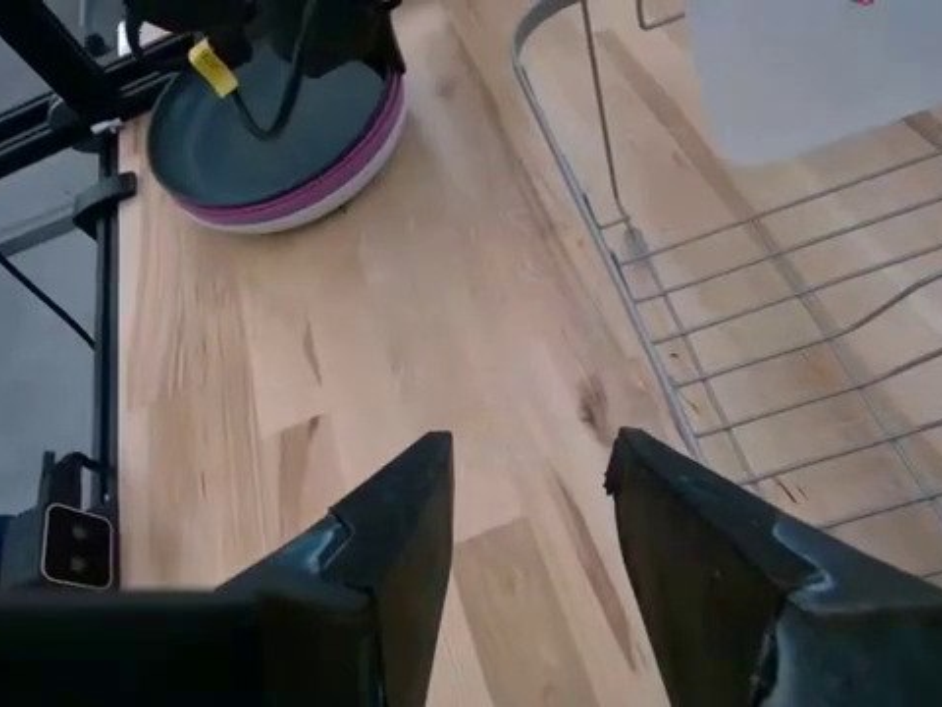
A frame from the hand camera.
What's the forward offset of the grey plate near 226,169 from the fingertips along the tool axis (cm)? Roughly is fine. 39cm
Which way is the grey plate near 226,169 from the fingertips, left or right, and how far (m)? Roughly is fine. 0.20m to the left
